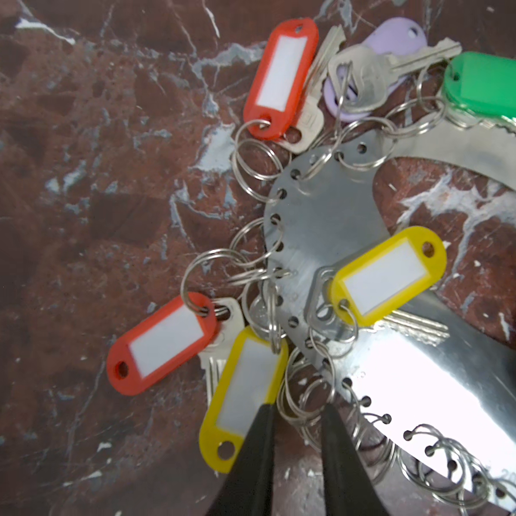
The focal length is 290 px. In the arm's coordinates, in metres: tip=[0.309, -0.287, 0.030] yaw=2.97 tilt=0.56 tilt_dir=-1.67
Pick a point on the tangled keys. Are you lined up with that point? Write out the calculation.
Tangled keys: at (385, 276)
Where the gripper would land: (296, 400)
Error right in the picture ≈ 0.033 m
Error up in the picture ≈ 0.044 m
Picture right, in the arm's axes = (cos(yaw), sin(yaw)) = (cos(2.97), sin(2.97)) = (-0.985, 0.171)
Picture up, in the arm's axes = (-sin(yaw), cos(yaw)) = (-0.171, -0.985)
Move = error right × picture right + error up × picture up = 0.033 × (-0.985, 0.171) + 0.044 × (-0.171, -0.985) = (-0.040, -0.038) m
Goal = tip + move = (0.309, -0.287) + (-0.040, -0.038) = (0.269, -0.325) m
Length of the move = √((-0.040)² + (-0.038)²) = 0.055 m
Lined up (within 0.02 m)? 0.055 ≥ 0.02, so no
